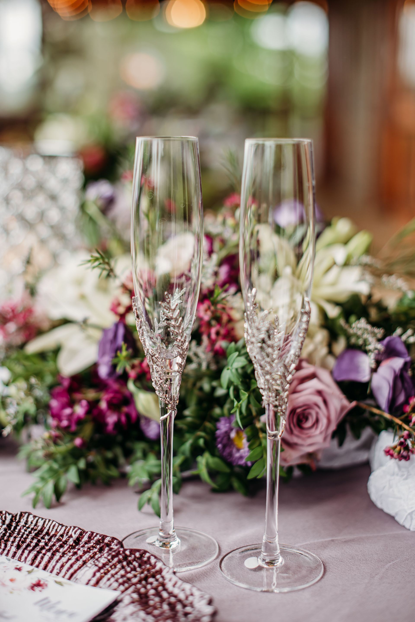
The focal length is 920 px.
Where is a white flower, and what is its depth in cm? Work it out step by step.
Pixel: (76, 306)
Edge pixels: (61, 372), (88, 255)
Apparent size = √((88 − 61)² + (372 − 255)²) = 120 px
Actual size ≈ 9.1 cm
Distance = focal length × actual size / apparent size = 920 × 9.1 / 120 = 69.8 cm
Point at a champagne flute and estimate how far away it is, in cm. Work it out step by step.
Pixel: (276, 331)
Edge pixels: (269, 589), (276, 138)
Apparent size = √((276 − 269)² + (589 − 138)²) = 451 px
Actual size ≈ 25.2 cm
Distance = focal length × actual size / apparent size = 920 × 25.2 / 451 = 51.4 cm
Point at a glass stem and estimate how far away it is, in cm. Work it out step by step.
Pixel: (272, 491)
Edge pixels: (271, 566), (272, 406)
Apparent size = √((272 − 271)² + (566 − 406)²) = 160 px
Actual size ≈ 9.3 cm
Distance = focal length × actual size / apparent size = 920 × 9.3 / 160 = 53.5 cm
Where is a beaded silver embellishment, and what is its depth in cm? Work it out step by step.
Pixel: (273, 352)
Edge pixels: (254, 288), (279, 414)
Apparent size = √((279 − 254)² + (414 − 288)²) = 128 px
Actual size ≈ 7.3 cm
Distance = focal length × actual size / apparent size = 920 × 7.3 / 128 = 52.5 cm
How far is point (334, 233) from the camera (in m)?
0.712
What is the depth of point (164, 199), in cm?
51.1
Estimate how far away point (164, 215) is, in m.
0.513
